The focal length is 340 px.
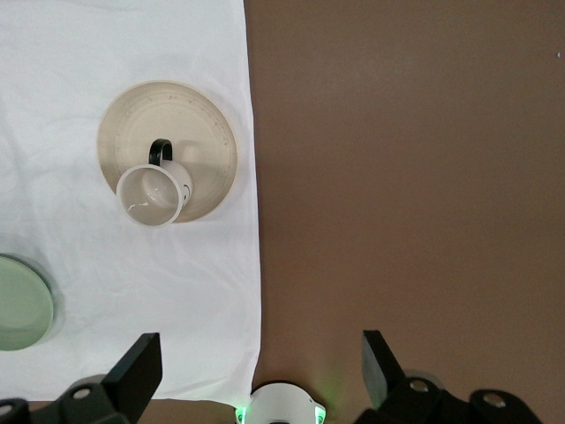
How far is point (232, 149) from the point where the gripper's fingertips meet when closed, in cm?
42.9

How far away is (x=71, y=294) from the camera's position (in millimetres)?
640

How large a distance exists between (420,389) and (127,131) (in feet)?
1.853

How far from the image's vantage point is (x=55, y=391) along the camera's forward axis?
704mm

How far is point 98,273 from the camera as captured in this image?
0.627 metres

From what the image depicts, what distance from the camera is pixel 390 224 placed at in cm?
59.7

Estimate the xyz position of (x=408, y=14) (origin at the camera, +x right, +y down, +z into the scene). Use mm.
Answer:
(184, -296, 504)

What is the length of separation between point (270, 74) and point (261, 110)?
0.056 m

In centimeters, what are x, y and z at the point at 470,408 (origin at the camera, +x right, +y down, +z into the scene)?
(5.4, 5.7, 9.8)

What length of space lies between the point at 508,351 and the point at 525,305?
10.4cm

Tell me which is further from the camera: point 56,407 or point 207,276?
point 207,276

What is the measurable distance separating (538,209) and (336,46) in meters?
0.443

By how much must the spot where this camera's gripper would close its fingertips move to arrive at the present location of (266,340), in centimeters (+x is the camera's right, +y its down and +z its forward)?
(-2.6, 18.9, 50.5)

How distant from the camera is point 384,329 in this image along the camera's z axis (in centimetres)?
65.7

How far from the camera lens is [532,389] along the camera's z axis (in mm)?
692

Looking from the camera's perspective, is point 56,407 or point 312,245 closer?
point 56,407

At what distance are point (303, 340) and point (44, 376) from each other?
536mm

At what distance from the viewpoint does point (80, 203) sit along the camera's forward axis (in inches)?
23.22

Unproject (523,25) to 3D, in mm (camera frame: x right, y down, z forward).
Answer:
(357, -281, 506)

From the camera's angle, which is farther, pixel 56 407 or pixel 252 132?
pixel 252 132

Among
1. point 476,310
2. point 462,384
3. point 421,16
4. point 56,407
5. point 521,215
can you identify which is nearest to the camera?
point 56,407

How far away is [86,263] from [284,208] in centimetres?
37.7

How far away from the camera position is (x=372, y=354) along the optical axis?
0.428 feet

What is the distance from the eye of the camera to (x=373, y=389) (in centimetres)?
13.0

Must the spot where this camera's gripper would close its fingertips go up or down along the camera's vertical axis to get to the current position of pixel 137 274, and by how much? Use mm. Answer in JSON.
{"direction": "down", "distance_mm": 52}

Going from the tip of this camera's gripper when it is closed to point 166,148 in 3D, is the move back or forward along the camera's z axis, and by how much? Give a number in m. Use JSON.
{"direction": "forward", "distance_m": 0.366}

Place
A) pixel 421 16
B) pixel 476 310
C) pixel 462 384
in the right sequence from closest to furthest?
pixel 421 16 < pixel 476 310 < pixel 462 384
